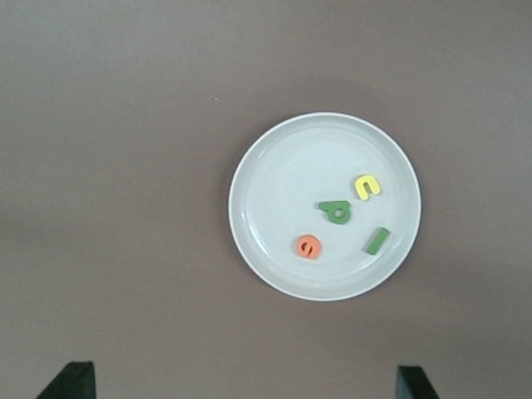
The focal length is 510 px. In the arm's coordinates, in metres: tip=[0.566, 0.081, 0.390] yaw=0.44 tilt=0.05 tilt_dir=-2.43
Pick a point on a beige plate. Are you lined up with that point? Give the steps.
Beige plate: pixel (281, 169)
Where the gripper would land: (286, 200)
Offset right in the picture ≈ -0.006 m
Offset up in the picture ≈ 0.033 m
Picture right, in the arm's axes = (cos(yaw), sin(yaw)) = (cos(0.44), sin(0.44)) = (0.905, 0.426)
Picture up, in the arm's axes = (-sin(yaw), cos(yaw)) = (-0.426, 0.905)
Move = offset right · picture right + offset up · picture up = -0.006 · (0.905, 0.426) + 0.033 · (-0.426, 0.905) = (-0.019, 0.027) m
New position = tip + move = (0.566, 0.081) + (-0.019, 0.027) = (0.547, 0.108) m
Distance to move = √((-0.019)² + 0.027²) = 0.033 m
Lined up (within 0.02 m)? 0.033 ≥ 0.02, so no
